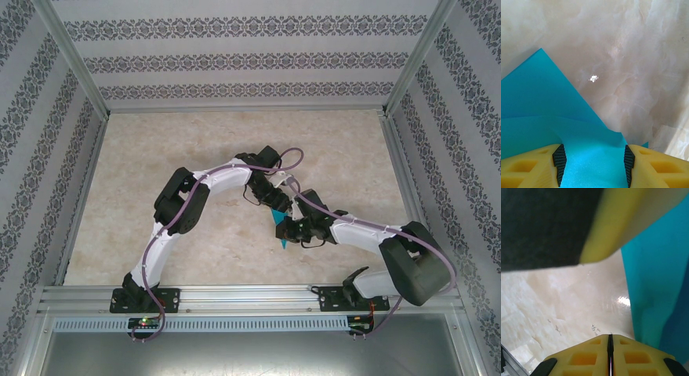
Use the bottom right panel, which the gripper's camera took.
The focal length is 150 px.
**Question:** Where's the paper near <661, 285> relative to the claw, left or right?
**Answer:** Going by the photo, right.

